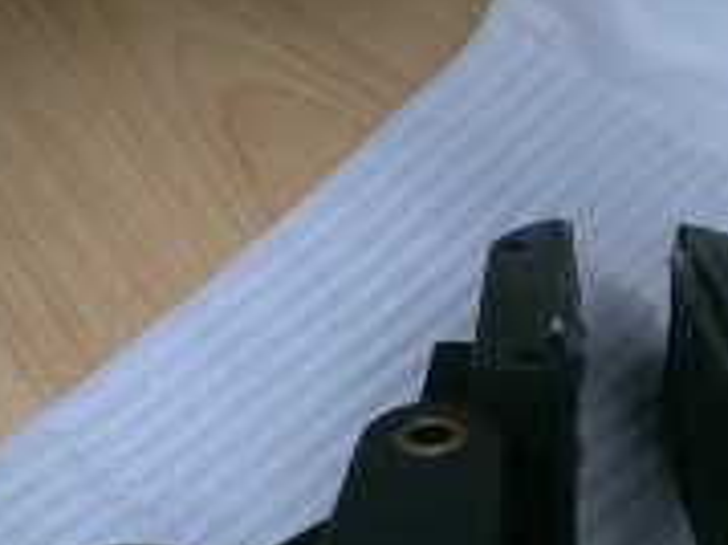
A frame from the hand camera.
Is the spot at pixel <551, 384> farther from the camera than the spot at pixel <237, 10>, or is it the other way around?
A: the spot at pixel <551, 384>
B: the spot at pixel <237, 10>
B: the spot at pixel <237, 10>

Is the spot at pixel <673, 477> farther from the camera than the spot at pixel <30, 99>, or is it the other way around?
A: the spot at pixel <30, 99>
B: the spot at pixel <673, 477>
A: the spot at pixel <30, 99>

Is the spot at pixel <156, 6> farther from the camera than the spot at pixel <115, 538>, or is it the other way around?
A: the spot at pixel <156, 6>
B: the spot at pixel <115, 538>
A: the spot at pixel <156, 6>

